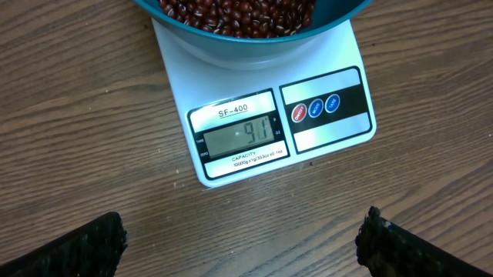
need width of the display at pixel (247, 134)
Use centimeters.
Somewhere near 2.0 centimeters.
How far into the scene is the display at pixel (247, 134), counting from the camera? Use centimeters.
The camera is 19.5 centimeters from the display at pixel (247, 134).
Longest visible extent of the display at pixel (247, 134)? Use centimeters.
5.1 centimeters end to end.
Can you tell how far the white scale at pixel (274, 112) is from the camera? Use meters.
The depth is 0.196 meters.
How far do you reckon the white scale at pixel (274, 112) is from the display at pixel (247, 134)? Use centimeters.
The distance is about 2.7 centimeters.
